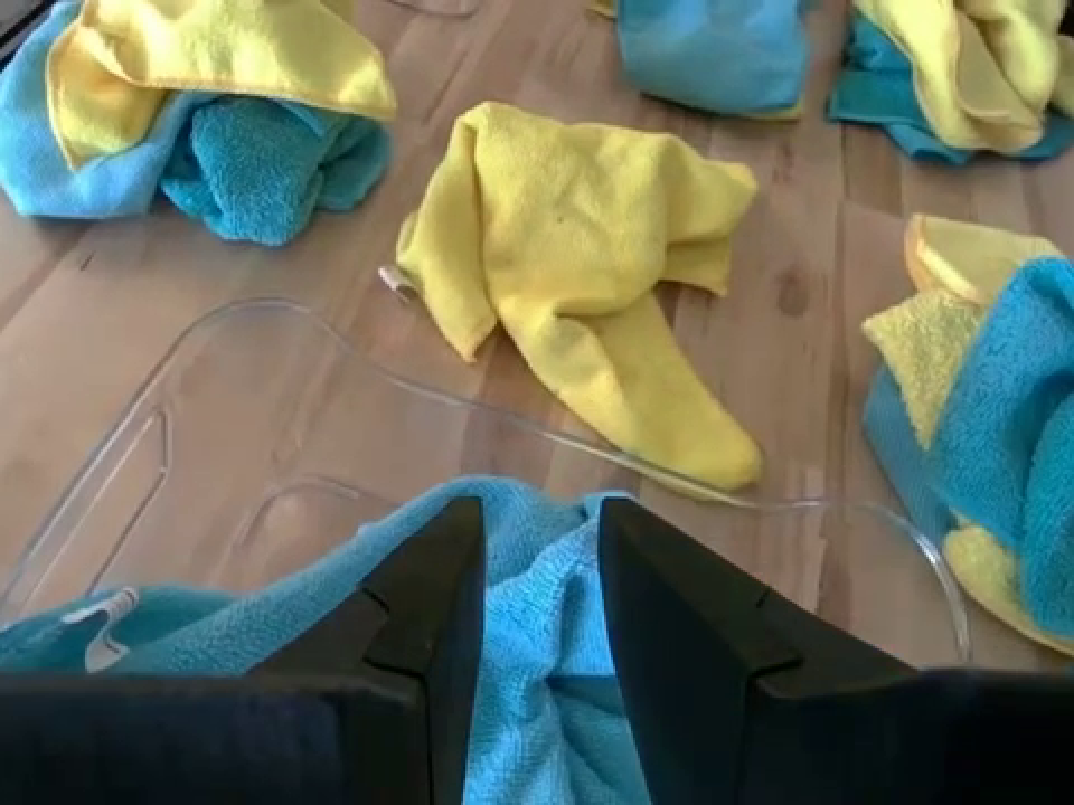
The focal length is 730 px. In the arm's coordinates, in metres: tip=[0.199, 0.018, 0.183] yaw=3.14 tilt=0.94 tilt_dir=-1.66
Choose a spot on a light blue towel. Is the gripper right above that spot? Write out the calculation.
Light blue towel: pixel (551, 739)
Where the gripper would land: (455, 747)
Error right in the picture: about 0.028 m
Error up in the picture: about -0.004 m
Picture right, in the arm's axes = (cos(yaw), sin(yaw)) = (cos(3.14), sin(3.14)) = (-1.000, 0.002)
Picture up, in the arm's axes = (-sin(yaw), cos(yaw)) = (-0.002, -1.000)
Move = error right * picture right + error up * picture up = 0.028 * (-1.000, 0.002) + (-0.004) * (-0.002, -1.000) = (-0.028, 0.004) m
Target = tip + move = (0.199, 0.018) + (-0.028, 0.004) = (0.171, 0.022) m
Length of the move = sqrt((-0.028)^2 + 0.004^2) = 0.028 m
Lined up (within 0.02 m)? 0.028 >= 0.02, so no
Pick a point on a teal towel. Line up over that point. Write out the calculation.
Teal towel: pixel (1063, 443)
Where the gripper would land: (455, 747)
Error right in the picture: about 0.251 m
Error up in the picture: about 0.109 m
Picture right, in the arm's axes = (cos(yaw), sin(yaw)) = (cos(3.14), sin(3.14)) = (-1.000, 0.002)
Picture up, in the arm's axes = (-sin(yaw), cos(yaw)) = (-0.002, -1.000)
Move = error right * picture right + error up * picture up = 0.251 * (-1.000, 0.002) + 0.109 * (-0.002, -1.000) = (-0.251, -0.108) m
Target = tip + move = (0.199, 0.018) + (-0.251, -0.108) = (-0.052, -0.090) m
Length of the move = sqrt((-0.251)^2 + (-0.108)^2) = 0.273 m
Lined up already (within 0.02 m)? 0.273 >= 0.02, so no
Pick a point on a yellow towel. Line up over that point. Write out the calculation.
Yellow towel: pixel (576, 213)
Where the gripper would land: (455, 747)
Error right in the picture: about 0.056 m
Error up in the picture: about 0.251 m
Picture right, in the arm's axes = (cos(yaw), sin(yaw)) = (cos(3.14), sin(3.14)) = (-1.000, 0.002)
Picture up, in the arm's axes = (-sin(yaw), cos(yaw)) = (-0.002, -1.000)
Move = error right * picture right + error up * picture up = 0.056 * (-1.000, 0.002) + 0.251 * (-0.002, -1.000) = (-0.057, -0.251) m
Target = tip + move = (0.199, 0.018) + (-0.057, -0.251) = (0.142, -0.233) m
Length of the move = sqrt((-0.057)^2 + (-0.251)^2) = 0.257 m
Lined up already (within 0.02 m)? 0.257 >= 0.02, so no
